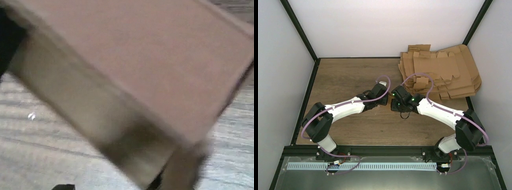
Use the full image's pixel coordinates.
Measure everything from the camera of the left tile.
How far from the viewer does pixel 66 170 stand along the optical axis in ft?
0.74

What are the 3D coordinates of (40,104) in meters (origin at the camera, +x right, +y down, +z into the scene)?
(-0.065, 0.007, 0.228)

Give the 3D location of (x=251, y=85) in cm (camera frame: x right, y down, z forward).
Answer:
(7.2, -0.6, 17.8)

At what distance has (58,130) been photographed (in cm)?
22.5

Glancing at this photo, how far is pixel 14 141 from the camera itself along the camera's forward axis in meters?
0.24

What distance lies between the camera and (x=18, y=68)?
11.5 cm

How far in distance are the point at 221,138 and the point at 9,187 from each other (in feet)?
0.56

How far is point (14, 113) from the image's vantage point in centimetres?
23.7

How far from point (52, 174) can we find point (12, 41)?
15.6cm

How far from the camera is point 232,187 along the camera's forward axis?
18.6 cm

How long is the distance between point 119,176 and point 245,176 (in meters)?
0.08

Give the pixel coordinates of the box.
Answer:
(105, 38)

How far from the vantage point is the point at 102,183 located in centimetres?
21.5

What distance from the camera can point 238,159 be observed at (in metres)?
0.18
